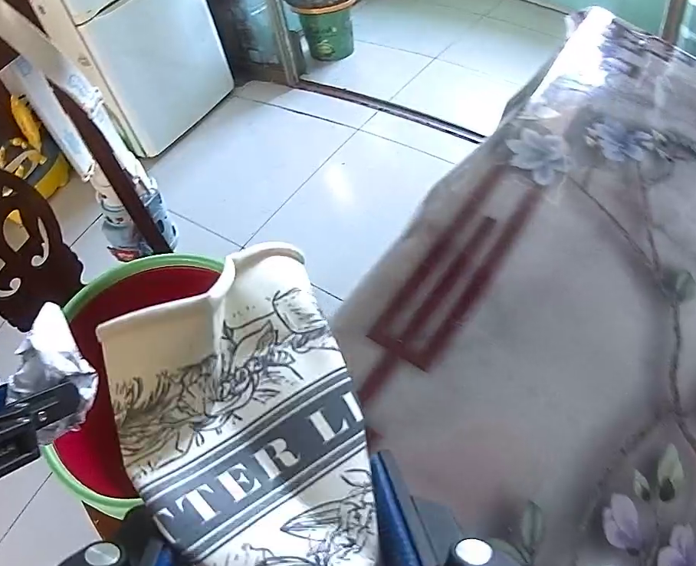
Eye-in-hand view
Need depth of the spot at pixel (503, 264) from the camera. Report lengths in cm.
29.6 cm
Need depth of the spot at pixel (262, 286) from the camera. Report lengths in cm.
10.7 cm
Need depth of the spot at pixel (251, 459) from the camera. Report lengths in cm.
8.8 cm
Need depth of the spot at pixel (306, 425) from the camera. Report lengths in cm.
9.6 cm
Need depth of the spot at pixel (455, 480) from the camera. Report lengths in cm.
22.4 cm
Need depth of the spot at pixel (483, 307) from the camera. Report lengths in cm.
27.9 cm
